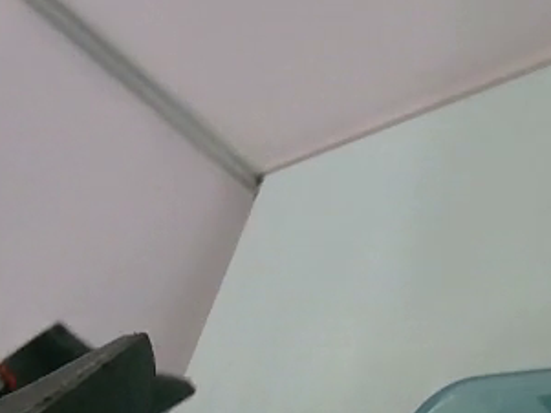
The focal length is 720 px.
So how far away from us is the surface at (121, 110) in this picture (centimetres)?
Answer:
It's 120.8 centimetres away.
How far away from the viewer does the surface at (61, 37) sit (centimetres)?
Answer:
Roughly 116.6 centimetres.
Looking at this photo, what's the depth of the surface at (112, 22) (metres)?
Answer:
1.152 metres from the camera.
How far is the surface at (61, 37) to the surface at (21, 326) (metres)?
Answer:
Roughly 0.450 metres in a straight line.
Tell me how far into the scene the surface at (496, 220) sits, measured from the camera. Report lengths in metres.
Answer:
I'd estimate 0.782 metres.
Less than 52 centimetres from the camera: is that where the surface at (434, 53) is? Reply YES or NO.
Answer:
NO
